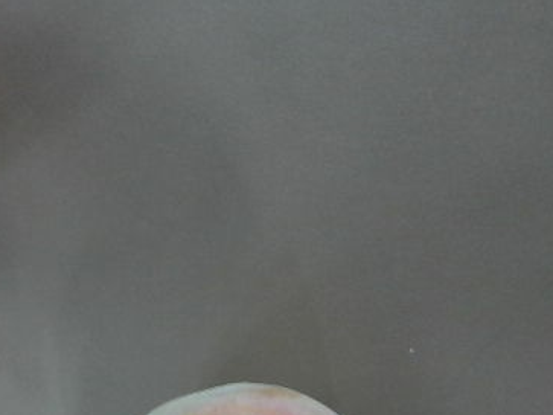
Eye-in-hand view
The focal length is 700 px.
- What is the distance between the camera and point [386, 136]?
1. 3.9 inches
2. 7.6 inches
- 2
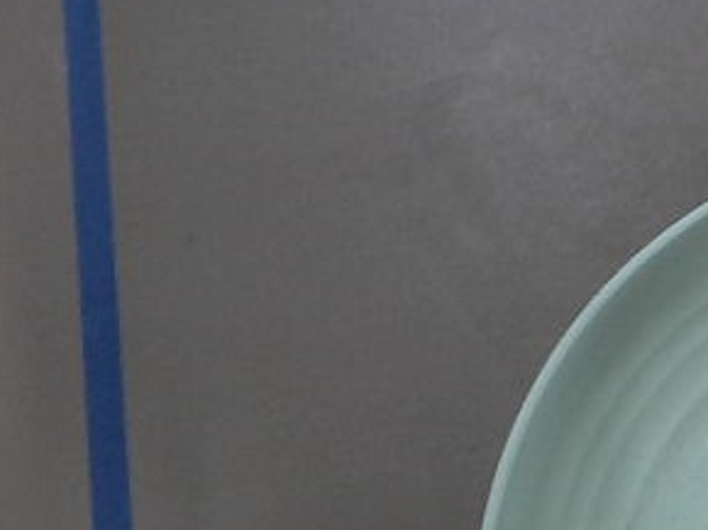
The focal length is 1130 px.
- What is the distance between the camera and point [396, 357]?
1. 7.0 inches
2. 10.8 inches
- 2
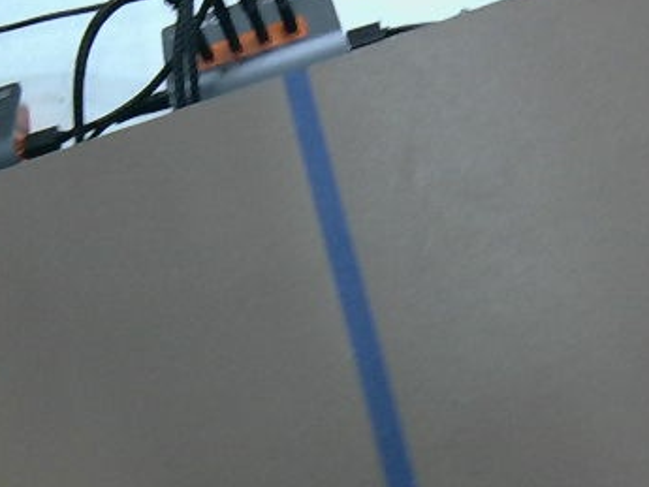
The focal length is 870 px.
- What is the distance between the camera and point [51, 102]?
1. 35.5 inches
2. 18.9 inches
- 2
